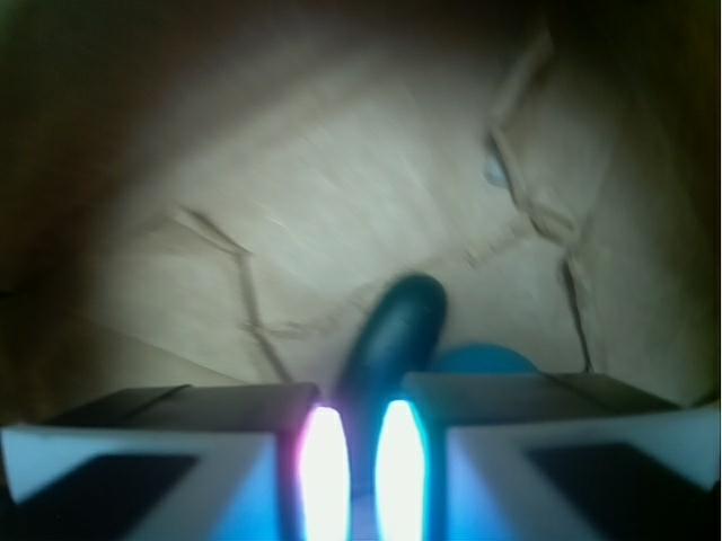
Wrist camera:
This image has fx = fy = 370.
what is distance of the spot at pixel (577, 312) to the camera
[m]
About 0.126 meters.
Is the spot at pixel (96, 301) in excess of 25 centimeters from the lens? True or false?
False.
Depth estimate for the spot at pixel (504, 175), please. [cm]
About 12.8 centimeters.
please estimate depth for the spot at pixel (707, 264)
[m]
About 0.117 meters.
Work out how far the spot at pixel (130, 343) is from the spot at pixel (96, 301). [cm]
About 2.2 centimeters.
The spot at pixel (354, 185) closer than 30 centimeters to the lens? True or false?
True.
